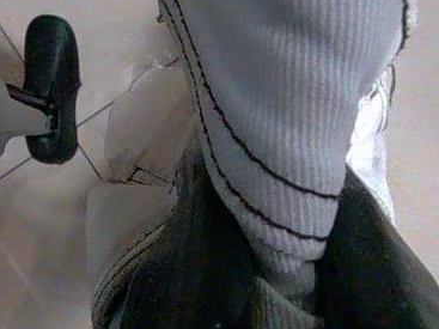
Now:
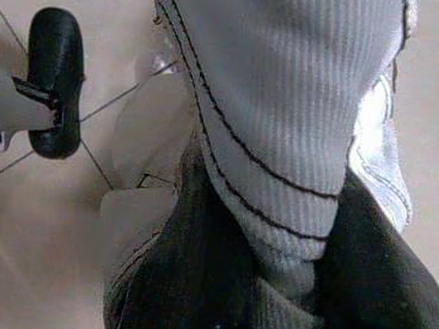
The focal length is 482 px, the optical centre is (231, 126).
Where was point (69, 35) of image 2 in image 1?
[65, 41]
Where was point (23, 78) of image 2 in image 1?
[19, 85]
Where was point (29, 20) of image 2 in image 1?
[24, 29]
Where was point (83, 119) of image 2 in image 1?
[79, 123]
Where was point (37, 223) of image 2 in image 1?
[38, 227]
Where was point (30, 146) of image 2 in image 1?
[28, 151]
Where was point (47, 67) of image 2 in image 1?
[43, 74]
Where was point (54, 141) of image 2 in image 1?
[52, 146]
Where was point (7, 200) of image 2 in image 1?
[8, 205]
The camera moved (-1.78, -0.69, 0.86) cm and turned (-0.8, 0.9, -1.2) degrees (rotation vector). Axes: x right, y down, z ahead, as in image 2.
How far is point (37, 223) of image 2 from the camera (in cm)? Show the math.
Same point in image 1: (38, 227)
Lens distortion: small
Corrected for the turn = (38, 227) rotated by (0.8, -0.9, 1.2) degrees = (28, 216)
Disparity in x = 28 - 37 = -9 px, too small to triangulate
Depth: about 66.7 cm
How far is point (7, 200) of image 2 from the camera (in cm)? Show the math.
Same point in image 1: (8, 205)
Lens distortion: small
Corrected for the turn = (8, 205) rotated by (0.8, -0.9, 1.2) degrees = (-2, 194)
Disparity in x = -2 - 7 = -9 px, too small to triangulate
Depth: about 66.4 cm
